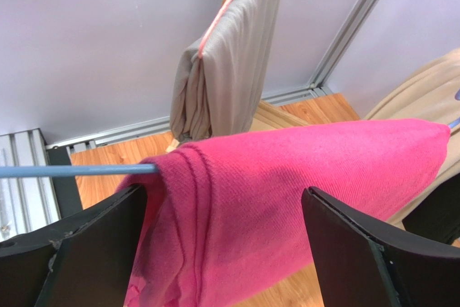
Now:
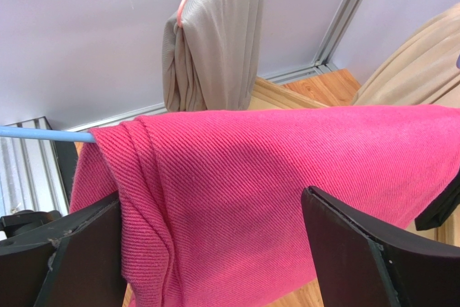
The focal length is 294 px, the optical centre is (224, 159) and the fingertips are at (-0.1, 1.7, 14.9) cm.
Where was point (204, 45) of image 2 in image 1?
[219, 75]
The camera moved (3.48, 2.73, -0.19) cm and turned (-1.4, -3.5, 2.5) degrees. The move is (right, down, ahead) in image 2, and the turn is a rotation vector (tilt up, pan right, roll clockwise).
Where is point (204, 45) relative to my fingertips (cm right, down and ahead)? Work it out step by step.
Same point in image 1: (219, 75)
Lens distortion: small
Corrected for the turn = (219, 75) rotated by (1.4, 3.5, -2.5) degrees = (233, 67)
Disparity in x = 233 - 204 = 29 px
Pixels from centre = 233 - 224 = 9 px
Depth = (focal length × move right - pixels from centre × move ahead) / disparity = (294 × 3.48 - 9 × (-0.19)) / 29 = (1023.12 - (-1.71)) / 29 = 1024.83 / 29 = 35.3 cm
Right of the camera = (x - centre x) × depth / focal length = (204 - 224) × 35.3 / 294 = -2.4 cm
Down from the camera = (y - centre y) × depth / focal length = (45 - 159) × 35.3 / 294 = -13.7 cm
From the fingertips = (right, down, depth) - fingertips = (-2.4, -13.7, 35.3) - (-0.1, 1.7, 14.9) = (-2.3, -15.4, 20.4) cm
Between the fingers? no
